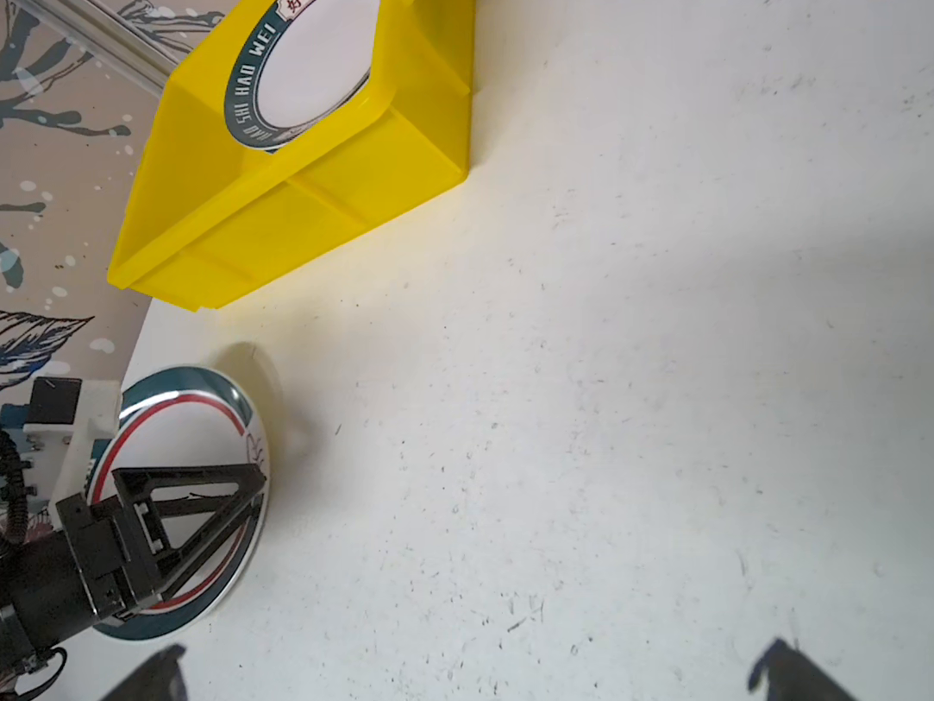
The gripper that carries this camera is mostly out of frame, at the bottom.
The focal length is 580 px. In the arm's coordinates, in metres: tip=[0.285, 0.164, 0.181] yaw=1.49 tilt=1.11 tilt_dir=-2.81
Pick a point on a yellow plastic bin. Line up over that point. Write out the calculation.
Yellow plastic bin: at (235, 213)
Where the gripper would land: (761, 677)
Gap right in the image ≈ -0.277 m
Gap up in the image ≈ 0.286 m
Image right, in the arm's axes = (cos(yaw), sin(yaw)) = (cos(1.49), sin(1.49)) = (0.081, 0.997)
Image up, in the arm's axes = (-sin(yaw), cos(yaw)) = (-0.997, 0.081)
Move = gap right × image right + gap up × image up = -0.277 × (0.081, 0.997) + 0.286 × (-0.997, 0.081) = (-0.308, -0.253) m
Target = tip + move = (0.285, 0.164) + (-0.308, -0.253) = (-0.023, -0.089) m
Length of the move = √((-0.308)² + (-0.253)²) = 0.399 m
Lined up before moving (within 0.02 m)? 0.399 ≥ 0.02, so no
